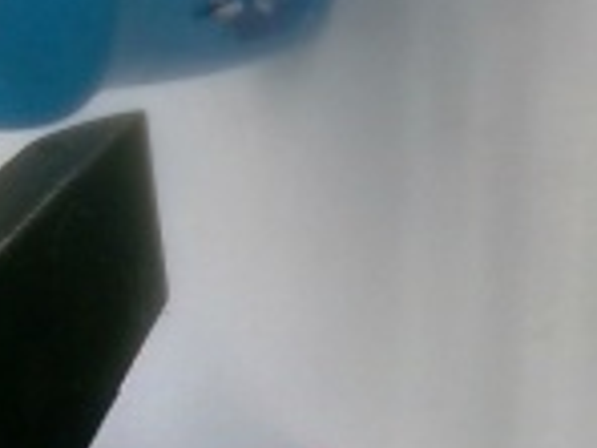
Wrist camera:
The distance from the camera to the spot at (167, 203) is 33.4 cm.
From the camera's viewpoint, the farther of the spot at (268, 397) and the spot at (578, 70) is the spot at (268, 397).
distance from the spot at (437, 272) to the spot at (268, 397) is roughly 8.5 cm
